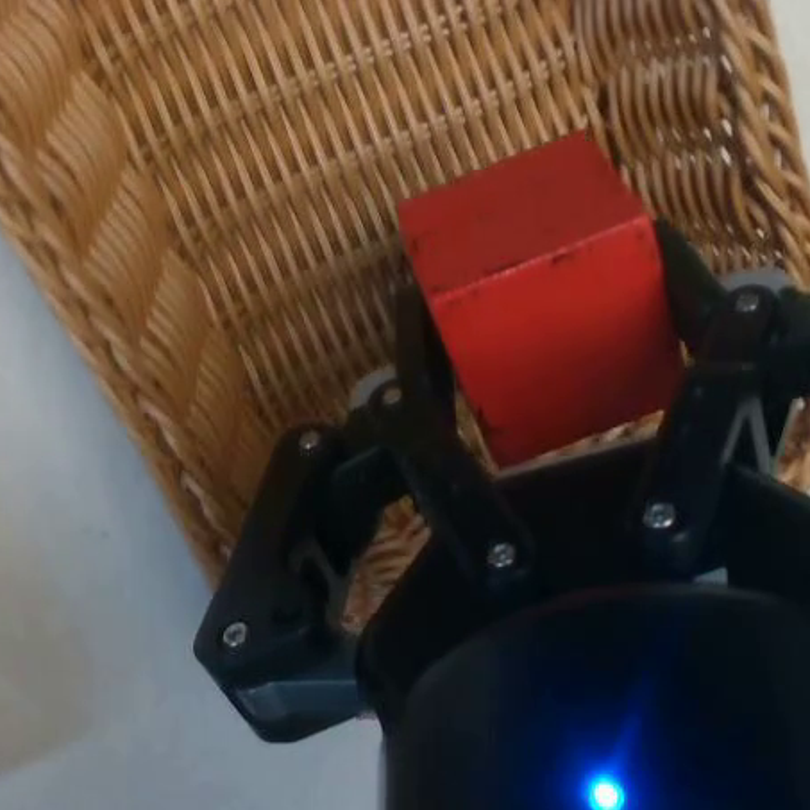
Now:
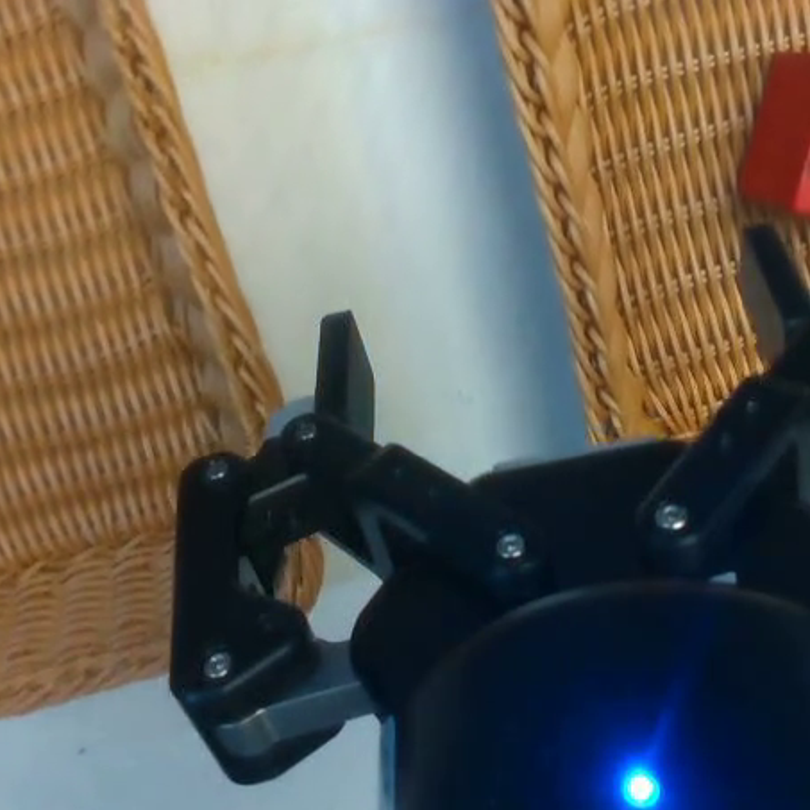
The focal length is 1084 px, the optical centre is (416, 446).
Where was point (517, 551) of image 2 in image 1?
moved
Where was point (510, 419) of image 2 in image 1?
[160, 545]
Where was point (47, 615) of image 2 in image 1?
out of view
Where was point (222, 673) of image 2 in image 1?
moved
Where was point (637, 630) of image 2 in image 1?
on the gripper
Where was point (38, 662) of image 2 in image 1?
out of view
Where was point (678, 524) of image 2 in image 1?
moved
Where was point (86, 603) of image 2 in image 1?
out of view
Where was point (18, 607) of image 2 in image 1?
out of view
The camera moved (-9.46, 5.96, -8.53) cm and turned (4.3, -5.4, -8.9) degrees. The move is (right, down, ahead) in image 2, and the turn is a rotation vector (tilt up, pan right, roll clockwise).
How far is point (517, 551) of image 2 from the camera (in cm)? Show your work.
Same point in image 1: it moved, so can't triangulate
Depth by eye ≈ 13.7 cm
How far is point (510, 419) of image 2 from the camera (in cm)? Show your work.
Same point in image 1: (160, 545)
Lens distortion: small
Without the rotation = (160, 545) rotated by (-4.3, 5.4, 8.9) degrees = (246, 592)
Disparity in x = 246 - 510 = -264 px
Pixels from centre = 246 - 416 = -170 px
Depth = (focal length × move right - pixels from centre × move ahead) / disparity = (1084 × (-9.46) - (-170) × (-8.53)) / (-264) = (-10254.64 - 1450.1) / (-264) = -11704.74 / (-264) = 44.3 cm
